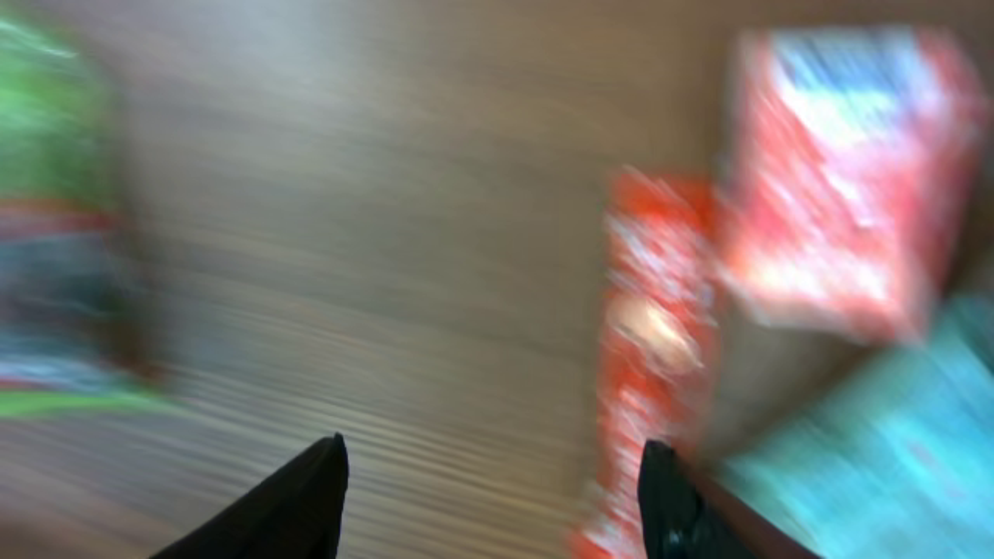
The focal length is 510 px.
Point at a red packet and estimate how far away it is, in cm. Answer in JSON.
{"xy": [657, 333], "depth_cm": 19.3}
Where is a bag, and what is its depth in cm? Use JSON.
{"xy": [861, 123], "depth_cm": 13.9}
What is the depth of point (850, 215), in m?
0.145
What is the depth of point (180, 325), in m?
0.237
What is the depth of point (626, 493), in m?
0.209
